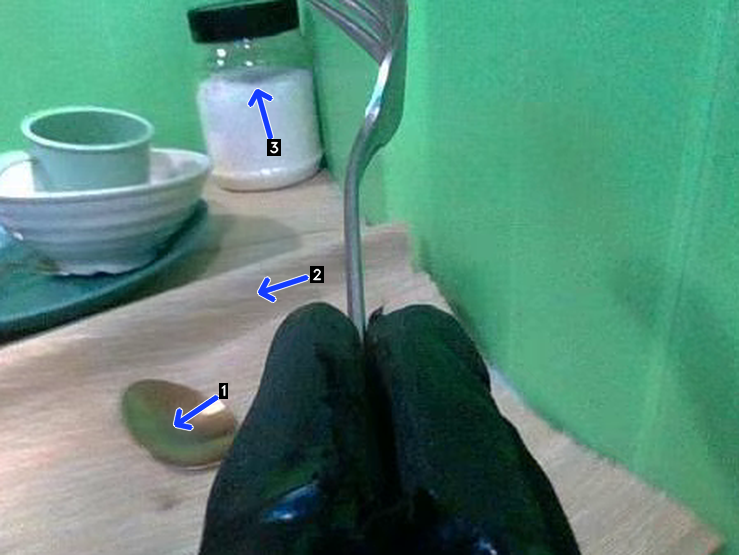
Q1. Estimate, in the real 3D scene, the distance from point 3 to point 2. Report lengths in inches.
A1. approximately 9.4 in

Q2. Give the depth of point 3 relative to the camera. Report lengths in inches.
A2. approximately 20.9 in

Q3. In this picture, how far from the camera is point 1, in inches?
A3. approximately 10.8 in

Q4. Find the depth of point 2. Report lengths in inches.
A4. approximately 14.0 in

